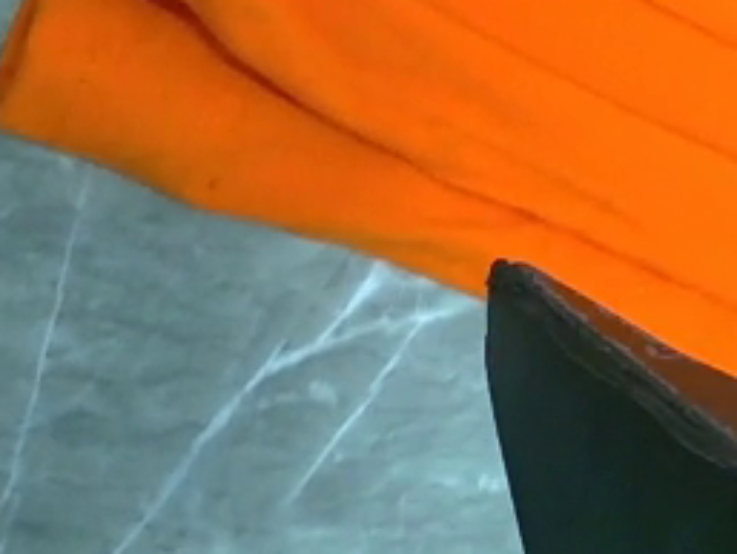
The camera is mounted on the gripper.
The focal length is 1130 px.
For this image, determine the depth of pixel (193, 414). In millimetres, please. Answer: 279 mm
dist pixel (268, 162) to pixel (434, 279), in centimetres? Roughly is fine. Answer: 6 cm
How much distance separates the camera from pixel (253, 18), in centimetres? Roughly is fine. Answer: 24 cm
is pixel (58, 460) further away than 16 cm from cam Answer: yes
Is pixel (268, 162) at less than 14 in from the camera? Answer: yes
